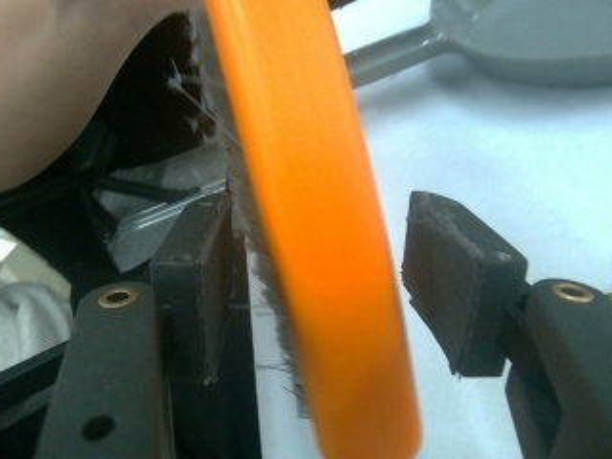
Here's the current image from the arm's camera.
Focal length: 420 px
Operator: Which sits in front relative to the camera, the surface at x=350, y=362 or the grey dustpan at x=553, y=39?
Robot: the surface at x=350, y=362
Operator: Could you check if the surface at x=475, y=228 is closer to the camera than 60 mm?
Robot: no
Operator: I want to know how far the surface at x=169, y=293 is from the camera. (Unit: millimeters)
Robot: 74 mm
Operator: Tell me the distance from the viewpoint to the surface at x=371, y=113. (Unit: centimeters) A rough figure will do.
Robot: 30 cm
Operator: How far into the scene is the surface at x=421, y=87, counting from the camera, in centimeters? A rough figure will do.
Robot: 30 cm
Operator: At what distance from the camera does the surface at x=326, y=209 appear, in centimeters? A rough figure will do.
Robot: 8 cm
